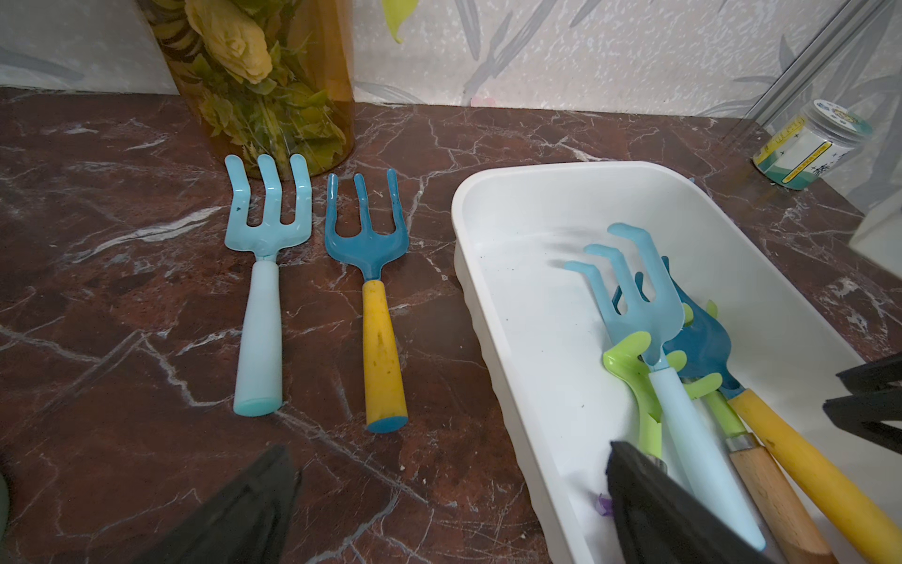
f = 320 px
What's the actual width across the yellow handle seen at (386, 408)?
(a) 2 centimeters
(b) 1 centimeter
a
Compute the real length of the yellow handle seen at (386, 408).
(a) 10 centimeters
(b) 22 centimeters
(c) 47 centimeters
a
